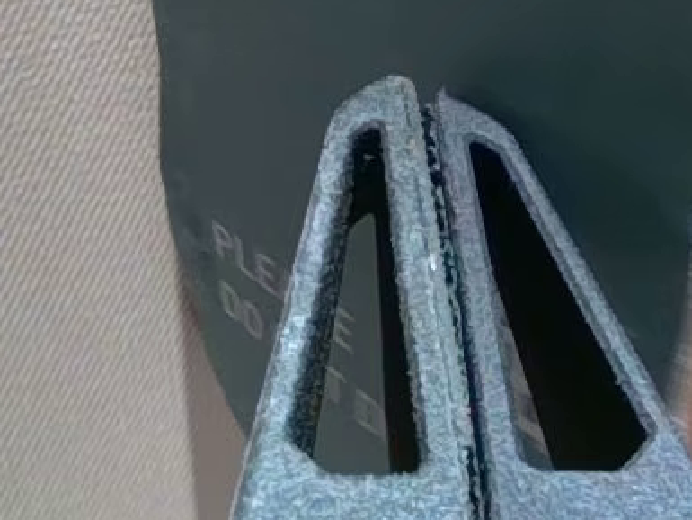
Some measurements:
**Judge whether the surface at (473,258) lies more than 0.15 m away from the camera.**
no

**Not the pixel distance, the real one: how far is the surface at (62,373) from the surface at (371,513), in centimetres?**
About 15.6 cm, straight-line.

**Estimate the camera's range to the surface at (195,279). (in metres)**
It's roughly 0.211 m from the lens.

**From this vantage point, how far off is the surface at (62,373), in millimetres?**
The depth is 224 mm.

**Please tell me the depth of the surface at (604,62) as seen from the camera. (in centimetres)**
About 11.0 cm from the camera.

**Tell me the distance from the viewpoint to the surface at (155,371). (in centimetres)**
About 23.3 cm from the camera.

